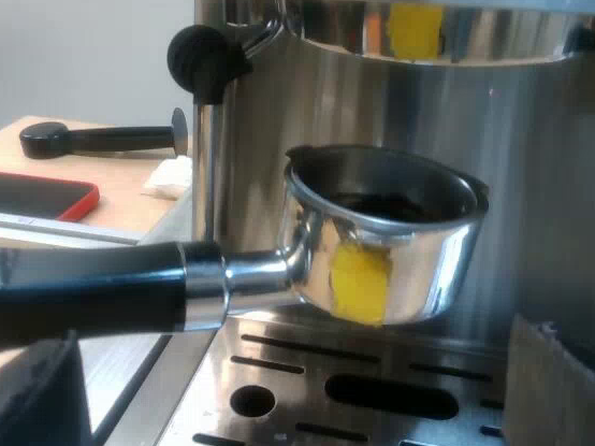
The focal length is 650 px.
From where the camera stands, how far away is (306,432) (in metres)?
0.256

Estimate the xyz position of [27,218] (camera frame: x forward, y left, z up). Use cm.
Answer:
(46.3, 18.9, 0.3)

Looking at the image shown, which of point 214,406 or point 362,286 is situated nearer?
point 362,286

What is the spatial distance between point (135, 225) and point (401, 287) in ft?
1.190

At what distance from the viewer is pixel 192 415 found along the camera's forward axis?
0.861ft

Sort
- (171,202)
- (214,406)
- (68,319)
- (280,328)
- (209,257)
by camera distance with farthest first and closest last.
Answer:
1. (171,202)
2. (280,328)
3. (214,406)
4. (209,257)
5. (68,319)

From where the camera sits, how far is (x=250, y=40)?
0.867ft

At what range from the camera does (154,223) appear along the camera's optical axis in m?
0.518

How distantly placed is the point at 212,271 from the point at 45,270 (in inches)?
1.75

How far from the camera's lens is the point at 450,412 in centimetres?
26.8

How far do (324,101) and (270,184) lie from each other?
0.045 meters

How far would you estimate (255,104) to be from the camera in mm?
280

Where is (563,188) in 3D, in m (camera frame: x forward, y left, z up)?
(0.267, -0.107, 0.014)

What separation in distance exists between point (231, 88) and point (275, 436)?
142 millimetres

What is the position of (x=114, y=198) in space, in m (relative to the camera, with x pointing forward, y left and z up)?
(0.553, 0.154, 0.021)

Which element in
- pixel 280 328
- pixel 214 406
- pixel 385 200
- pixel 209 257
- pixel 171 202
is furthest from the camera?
pixel 171 202

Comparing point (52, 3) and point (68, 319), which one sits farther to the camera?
point (52, 3)

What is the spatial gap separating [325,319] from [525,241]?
9.9 cm

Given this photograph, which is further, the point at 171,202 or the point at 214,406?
the point at 171,202

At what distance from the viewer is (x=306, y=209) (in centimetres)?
18.8

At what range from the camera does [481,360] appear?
29.5cm

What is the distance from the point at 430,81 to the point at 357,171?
2.19 inches

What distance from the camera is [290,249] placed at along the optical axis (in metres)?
0.199
